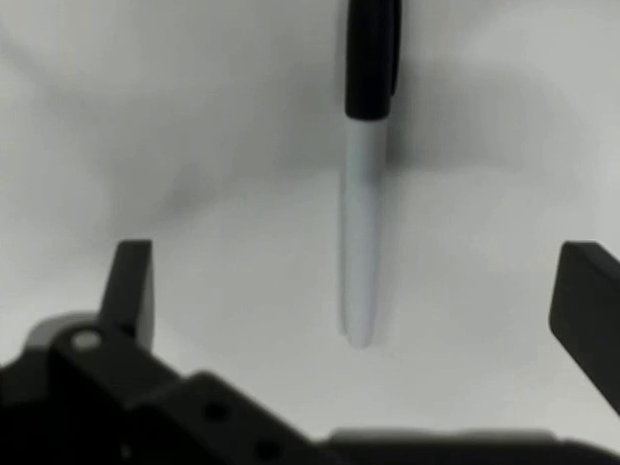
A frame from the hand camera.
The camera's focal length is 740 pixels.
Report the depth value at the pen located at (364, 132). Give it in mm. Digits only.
234

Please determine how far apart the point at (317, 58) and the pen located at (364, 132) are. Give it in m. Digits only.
0.027

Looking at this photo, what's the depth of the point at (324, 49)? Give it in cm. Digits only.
22.8

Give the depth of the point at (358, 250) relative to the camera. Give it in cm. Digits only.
25.7

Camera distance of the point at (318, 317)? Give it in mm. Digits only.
278

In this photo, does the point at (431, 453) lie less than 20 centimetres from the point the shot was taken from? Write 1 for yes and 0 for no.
1

